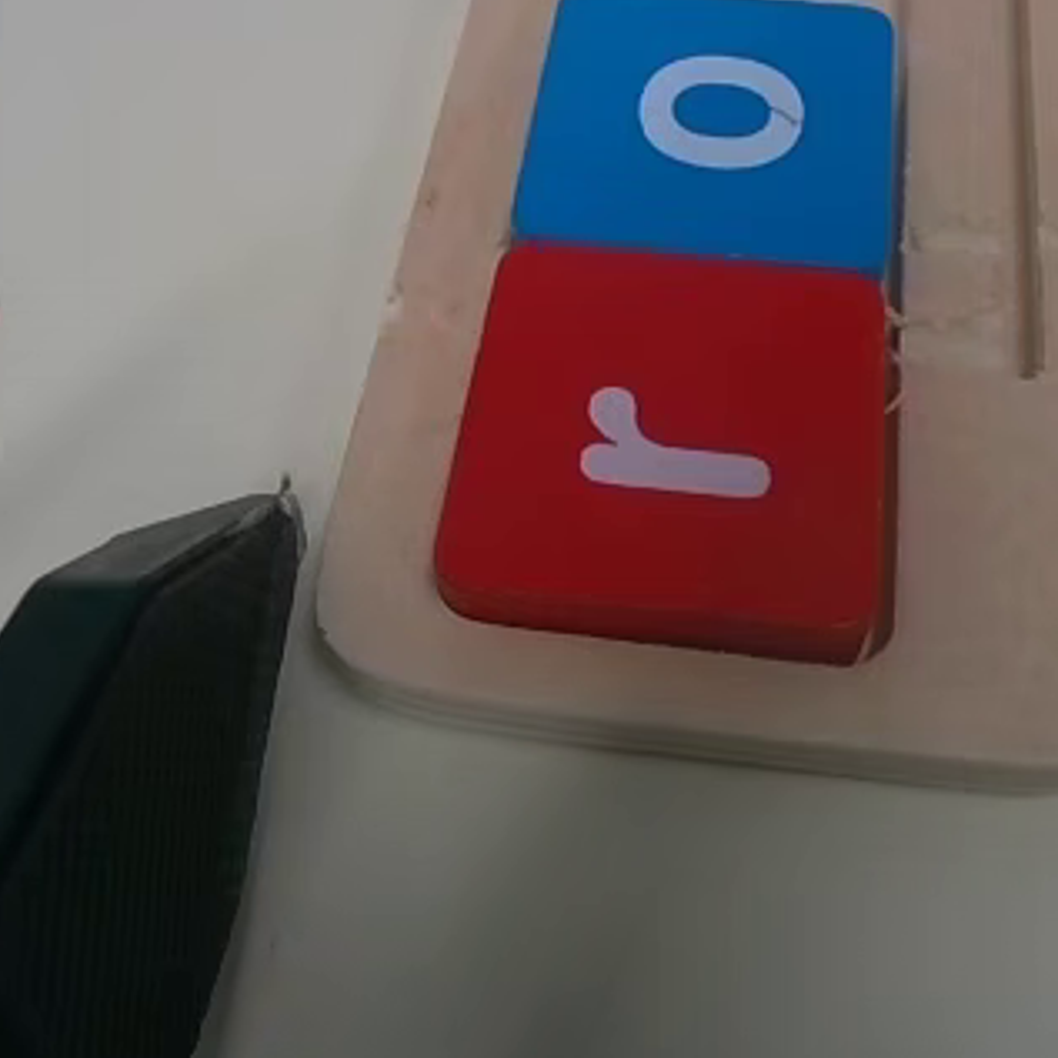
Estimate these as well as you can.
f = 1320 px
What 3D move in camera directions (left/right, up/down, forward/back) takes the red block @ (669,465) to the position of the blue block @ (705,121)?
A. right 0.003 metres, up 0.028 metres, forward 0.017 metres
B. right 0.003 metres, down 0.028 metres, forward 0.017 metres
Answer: A. right 0.003 metres, up 0.028 metres, forward 0.017 metres
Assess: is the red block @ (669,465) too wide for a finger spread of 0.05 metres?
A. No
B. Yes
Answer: A. No
